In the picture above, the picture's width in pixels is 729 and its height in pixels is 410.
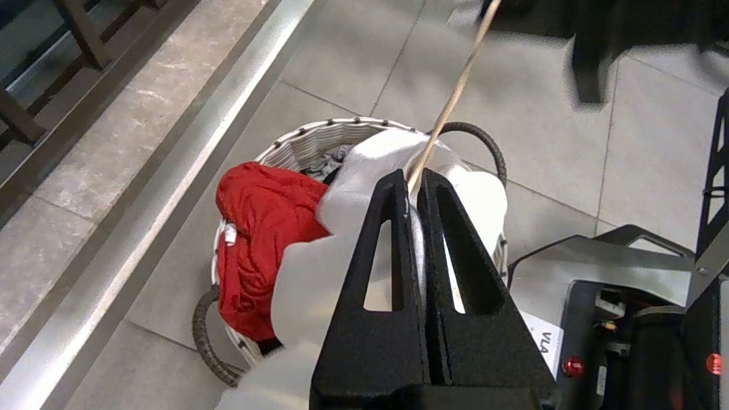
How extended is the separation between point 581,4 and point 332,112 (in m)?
0.82

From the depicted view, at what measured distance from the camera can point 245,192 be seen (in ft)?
1.61

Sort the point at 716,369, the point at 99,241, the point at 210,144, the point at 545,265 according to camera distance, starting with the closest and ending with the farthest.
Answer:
the point at 716,369, the point at 99,241, the point at 545,265, the point at 210,144

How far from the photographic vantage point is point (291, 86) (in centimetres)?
101.4

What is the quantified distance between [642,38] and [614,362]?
58.6 centimetres

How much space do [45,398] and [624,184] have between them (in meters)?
1.26

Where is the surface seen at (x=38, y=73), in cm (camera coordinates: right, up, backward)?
(-42.0, 17.0, -55.7)

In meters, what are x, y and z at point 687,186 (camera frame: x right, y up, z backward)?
(0.869, 0.051, -1.126)

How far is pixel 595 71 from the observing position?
21.2cm

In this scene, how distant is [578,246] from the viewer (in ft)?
2.29

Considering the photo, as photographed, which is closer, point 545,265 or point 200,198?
point 545,265

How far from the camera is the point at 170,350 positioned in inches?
29.83

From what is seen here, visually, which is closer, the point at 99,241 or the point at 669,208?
the point at 99,241

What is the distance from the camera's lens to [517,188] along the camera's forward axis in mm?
1013

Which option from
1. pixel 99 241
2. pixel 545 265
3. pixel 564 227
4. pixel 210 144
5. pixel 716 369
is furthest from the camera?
pixel 564 227

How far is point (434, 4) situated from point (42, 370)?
120.6cm

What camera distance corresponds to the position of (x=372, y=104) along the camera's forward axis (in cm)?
104.1

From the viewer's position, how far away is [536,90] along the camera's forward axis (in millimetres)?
1154

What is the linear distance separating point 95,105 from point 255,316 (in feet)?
1.18

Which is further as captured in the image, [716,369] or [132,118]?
[132,118]

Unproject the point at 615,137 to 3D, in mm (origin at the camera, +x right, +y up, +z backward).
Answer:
(680, 182, -1140)

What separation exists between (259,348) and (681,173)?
1.20m

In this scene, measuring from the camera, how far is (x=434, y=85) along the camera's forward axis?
1098 mm
